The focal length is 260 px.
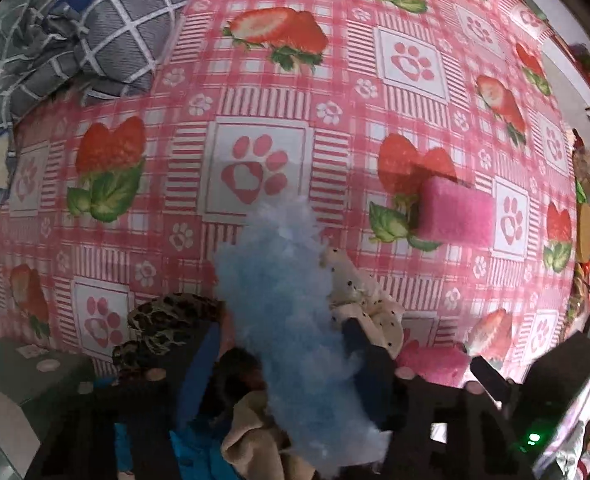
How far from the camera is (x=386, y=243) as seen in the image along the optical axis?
172mm

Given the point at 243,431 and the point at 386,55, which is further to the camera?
the point at 386,55

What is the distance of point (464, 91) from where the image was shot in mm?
174

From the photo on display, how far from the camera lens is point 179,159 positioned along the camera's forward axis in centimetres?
15.8

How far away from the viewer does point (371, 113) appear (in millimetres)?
168

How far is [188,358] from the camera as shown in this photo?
0.079m

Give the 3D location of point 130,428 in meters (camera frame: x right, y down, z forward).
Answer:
(-0.048, 0.055, 0.048)

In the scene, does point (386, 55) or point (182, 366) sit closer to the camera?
point (182, 366)

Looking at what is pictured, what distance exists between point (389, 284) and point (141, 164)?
200mm

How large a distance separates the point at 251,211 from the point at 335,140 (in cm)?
7.5

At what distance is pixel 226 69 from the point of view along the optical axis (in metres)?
0.158

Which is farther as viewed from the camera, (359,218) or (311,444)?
(359,218)

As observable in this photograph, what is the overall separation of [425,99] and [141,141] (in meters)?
0.229

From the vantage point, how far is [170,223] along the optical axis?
6.29 inches

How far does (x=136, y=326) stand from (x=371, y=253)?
0.519 feet

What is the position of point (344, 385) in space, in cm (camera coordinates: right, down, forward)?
(2.0, 5.4, 8.4)

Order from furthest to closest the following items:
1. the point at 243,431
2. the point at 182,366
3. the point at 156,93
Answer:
the point at 156,93
the point at 243,431
the point at 182,366

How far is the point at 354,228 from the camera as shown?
170mm

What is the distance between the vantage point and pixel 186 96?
0.157m

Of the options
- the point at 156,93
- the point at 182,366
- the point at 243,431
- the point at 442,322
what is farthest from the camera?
the point at 442,322

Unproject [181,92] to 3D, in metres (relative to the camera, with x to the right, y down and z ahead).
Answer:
(-0.083, -0.114, 0.156)

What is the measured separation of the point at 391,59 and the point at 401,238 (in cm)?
15.4

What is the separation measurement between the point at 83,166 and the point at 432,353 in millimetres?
322
